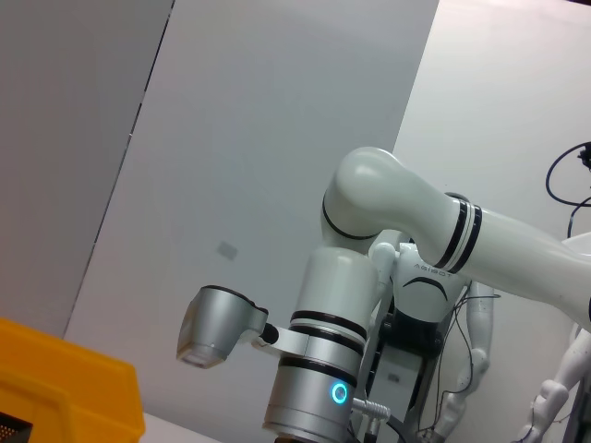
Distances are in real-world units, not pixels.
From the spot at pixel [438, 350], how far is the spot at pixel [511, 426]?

I'd say 58.1 cm.

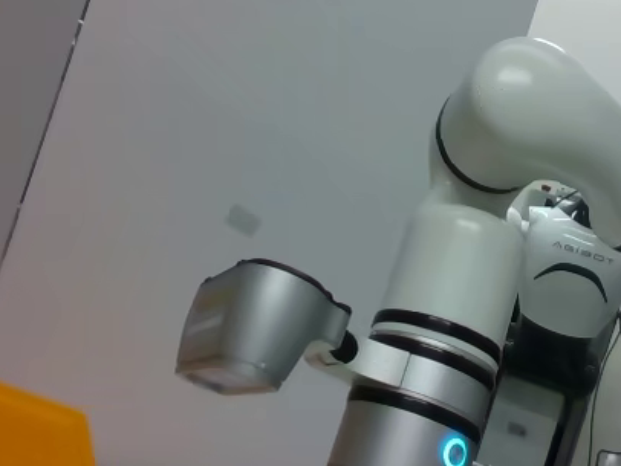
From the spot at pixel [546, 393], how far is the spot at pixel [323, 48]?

I'd say 193.6 cm.

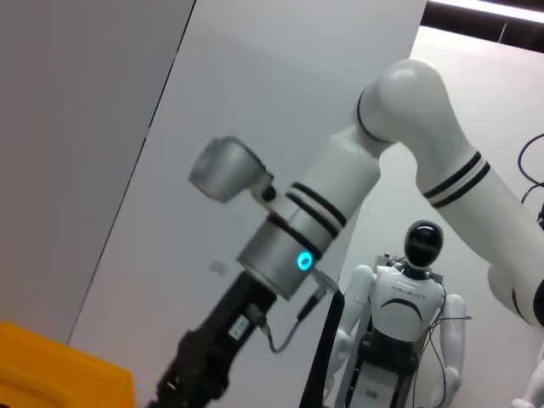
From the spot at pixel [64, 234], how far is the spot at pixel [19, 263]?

I'd say 9.4 cm.

